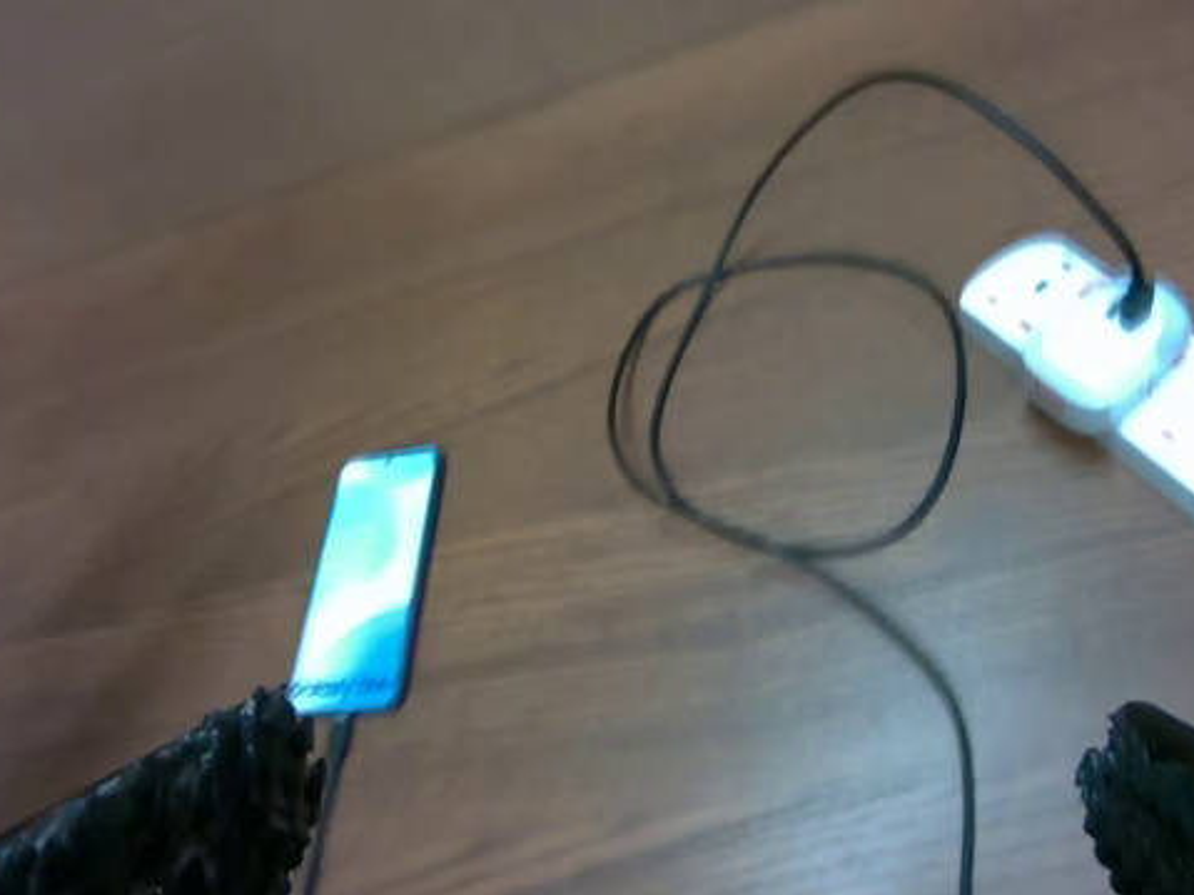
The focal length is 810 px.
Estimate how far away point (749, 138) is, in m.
0.559
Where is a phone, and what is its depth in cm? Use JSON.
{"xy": [360, 626], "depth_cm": 46.0}
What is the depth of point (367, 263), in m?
0.621
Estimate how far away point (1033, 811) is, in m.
0.330
